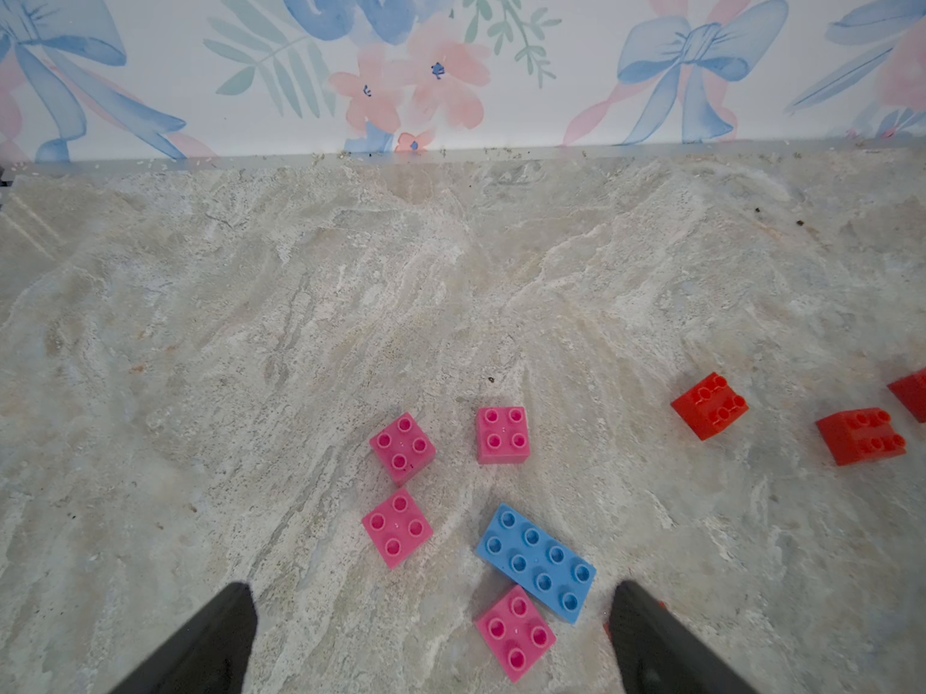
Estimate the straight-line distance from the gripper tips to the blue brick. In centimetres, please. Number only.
16
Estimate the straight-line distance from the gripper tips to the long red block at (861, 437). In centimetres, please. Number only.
34
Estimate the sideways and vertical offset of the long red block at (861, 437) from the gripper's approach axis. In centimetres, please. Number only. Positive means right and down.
(29, 8)
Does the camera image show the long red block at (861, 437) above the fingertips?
yes
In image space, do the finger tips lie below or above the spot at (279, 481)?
below
